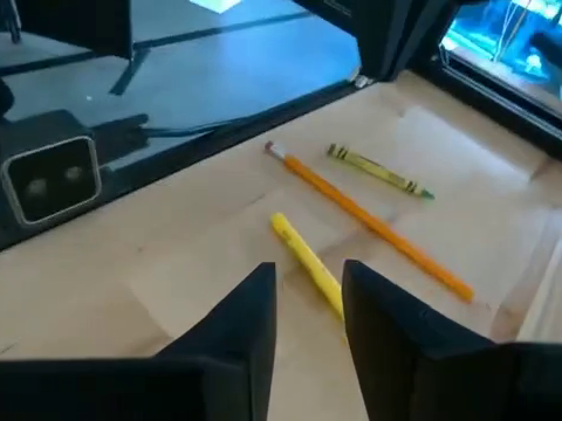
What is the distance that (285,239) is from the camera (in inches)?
9.61

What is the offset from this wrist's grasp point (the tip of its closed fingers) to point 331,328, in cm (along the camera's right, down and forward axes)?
(2.1, 4.8, 10.5)

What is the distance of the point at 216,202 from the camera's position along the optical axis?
254 millimetres

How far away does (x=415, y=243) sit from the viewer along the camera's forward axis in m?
0.28

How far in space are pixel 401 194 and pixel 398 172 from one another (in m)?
0.03

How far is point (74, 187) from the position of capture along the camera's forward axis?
0.20 metres

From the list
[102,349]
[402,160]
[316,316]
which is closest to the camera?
[102,349]

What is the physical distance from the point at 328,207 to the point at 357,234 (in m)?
0.03

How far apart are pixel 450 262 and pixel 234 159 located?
6.91 inches

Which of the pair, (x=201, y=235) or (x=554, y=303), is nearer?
(x=201, y=235)

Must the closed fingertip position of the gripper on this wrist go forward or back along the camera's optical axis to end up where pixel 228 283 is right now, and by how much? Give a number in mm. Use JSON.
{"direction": "forward", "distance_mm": 106}

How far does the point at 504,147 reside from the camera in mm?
417

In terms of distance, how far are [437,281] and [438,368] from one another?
224 millimetres

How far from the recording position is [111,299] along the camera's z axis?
19.1 cm

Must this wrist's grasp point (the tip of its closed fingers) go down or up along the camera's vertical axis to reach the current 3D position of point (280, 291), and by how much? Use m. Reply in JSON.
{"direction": "down", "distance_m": 0.029}

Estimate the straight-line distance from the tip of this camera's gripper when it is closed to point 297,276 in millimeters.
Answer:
125

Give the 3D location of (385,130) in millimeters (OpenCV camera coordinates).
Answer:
(103, -79, 378)

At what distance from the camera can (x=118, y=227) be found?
0.724 ft

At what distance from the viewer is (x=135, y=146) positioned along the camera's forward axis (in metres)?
0.24

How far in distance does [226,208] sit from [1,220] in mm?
126

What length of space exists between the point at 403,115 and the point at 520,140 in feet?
0.49

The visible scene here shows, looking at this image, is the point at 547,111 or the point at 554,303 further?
the point at 547,111

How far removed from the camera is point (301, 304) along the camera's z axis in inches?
8.64

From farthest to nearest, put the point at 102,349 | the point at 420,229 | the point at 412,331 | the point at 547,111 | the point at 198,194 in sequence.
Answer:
the point at 547,111 → the point at 420,229 → the point at 198,194 → the point at 102,349 → the point at 412,331

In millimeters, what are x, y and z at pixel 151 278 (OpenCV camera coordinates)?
(-71, 37, 205)

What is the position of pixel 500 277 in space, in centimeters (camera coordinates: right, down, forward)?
(16.0, 4.9, 27.9)

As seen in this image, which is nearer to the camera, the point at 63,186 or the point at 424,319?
the point at 424,319
